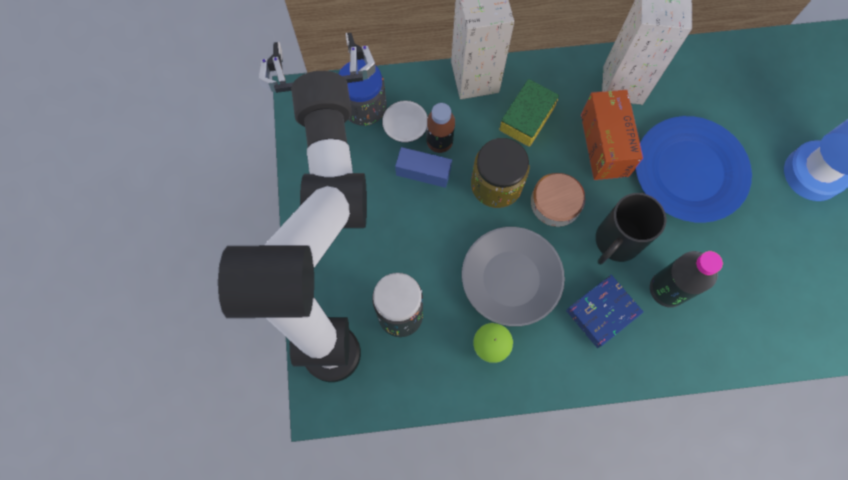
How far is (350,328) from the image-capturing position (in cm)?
103.2

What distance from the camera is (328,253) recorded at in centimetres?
106.9

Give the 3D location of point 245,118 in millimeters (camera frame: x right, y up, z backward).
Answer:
(-567, 386, -2070)

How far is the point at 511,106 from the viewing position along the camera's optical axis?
3.631 ft

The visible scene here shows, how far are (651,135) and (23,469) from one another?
1790 mm

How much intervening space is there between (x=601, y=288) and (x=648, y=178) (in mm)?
218

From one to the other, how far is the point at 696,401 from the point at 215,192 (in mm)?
1529

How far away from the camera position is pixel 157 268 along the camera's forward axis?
1.923 meters

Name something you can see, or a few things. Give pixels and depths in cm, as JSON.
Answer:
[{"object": "bottle", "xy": [440, 128], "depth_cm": 104.6}, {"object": "plate", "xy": [694, 169], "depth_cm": 111.0}]

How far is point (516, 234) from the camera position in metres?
1.059

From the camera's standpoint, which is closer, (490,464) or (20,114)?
(490,464)

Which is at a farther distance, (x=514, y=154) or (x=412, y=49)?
(x=412, y=49)

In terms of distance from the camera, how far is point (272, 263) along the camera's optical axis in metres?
0.566

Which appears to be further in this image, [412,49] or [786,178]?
[412,49]

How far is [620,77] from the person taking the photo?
3.544 ft

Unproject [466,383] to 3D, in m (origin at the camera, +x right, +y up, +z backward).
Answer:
(0.066, -0.222, -1.007)

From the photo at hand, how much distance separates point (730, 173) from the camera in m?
1.104

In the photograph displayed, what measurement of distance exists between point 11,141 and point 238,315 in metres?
1.890
